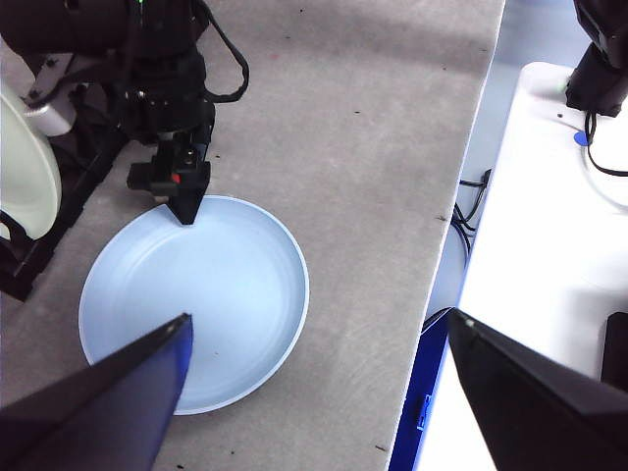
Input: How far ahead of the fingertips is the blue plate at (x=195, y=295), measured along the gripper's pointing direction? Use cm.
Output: About 25.1 cm
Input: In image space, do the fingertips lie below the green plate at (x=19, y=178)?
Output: Yes
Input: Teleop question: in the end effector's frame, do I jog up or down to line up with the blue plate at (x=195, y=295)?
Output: Down
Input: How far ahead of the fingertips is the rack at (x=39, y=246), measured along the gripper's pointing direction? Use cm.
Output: About 27.9 cm
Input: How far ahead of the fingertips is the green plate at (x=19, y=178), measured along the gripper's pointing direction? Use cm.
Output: About 27.5 cm
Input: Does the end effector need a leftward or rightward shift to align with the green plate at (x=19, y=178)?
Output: Left
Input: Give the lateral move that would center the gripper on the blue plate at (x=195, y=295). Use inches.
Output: Left by 4.6 in
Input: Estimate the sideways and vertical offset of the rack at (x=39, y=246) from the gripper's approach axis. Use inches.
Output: Left by 10.5 in, down by 3.4 in
